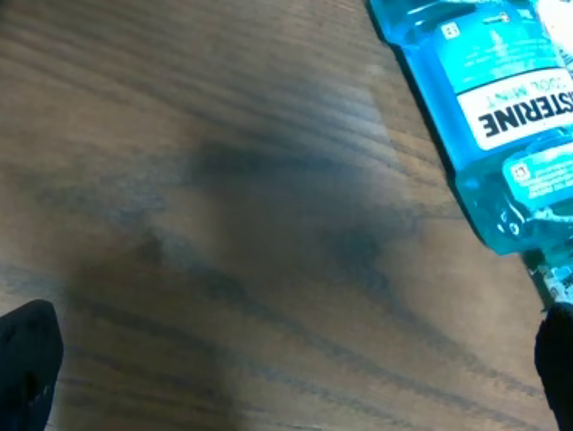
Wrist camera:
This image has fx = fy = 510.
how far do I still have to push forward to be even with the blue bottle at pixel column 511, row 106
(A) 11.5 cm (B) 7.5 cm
A
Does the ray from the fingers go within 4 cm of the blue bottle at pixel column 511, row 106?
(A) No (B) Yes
A
